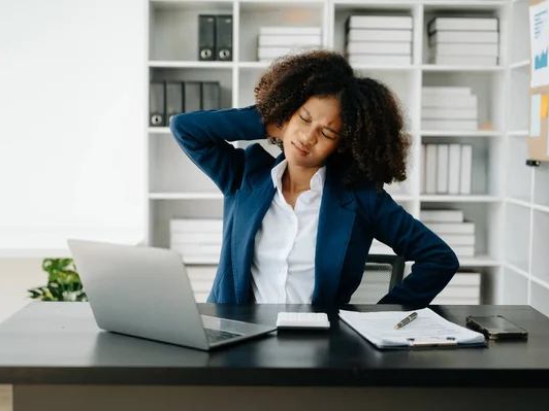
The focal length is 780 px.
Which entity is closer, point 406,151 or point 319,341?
point 319,341

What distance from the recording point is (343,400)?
1488 millimetres

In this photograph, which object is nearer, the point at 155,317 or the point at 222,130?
the point at 155,317

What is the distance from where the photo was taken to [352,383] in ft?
4.56

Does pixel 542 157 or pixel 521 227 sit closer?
pixel 542 157

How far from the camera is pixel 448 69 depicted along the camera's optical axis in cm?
397

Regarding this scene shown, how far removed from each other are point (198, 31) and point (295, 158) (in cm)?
201

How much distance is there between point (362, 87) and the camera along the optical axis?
216 centimetres

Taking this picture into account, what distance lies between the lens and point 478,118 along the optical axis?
4255mm

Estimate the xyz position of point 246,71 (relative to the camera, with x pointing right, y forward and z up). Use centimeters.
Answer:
(-15, 418, 72)

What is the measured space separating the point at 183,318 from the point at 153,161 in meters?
2.70

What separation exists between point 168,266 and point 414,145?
2655mm

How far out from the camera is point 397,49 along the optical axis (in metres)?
3.97

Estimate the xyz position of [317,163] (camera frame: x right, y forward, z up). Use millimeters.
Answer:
(120, 2194, 119)

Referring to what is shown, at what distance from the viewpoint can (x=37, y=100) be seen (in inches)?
165

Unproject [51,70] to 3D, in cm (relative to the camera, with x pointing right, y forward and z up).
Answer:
(-120, 419, 72)

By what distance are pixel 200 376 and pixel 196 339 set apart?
12cm

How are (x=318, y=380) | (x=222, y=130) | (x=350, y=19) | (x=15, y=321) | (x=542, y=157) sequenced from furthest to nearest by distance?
(x=350, y=19)
(x=542, y=157)
(x=222, y=130)
(x=15, y=321)
(x=318, y=380)

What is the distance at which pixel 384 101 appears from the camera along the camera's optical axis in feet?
7.13

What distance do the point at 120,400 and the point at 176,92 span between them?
262cm

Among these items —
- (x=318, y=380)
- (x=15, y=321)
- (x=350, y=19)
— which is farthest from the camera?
(x=350, y=19)

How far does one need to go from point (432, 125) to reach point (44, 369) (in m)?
3.02

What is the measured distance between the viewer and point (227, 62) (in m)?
3.91
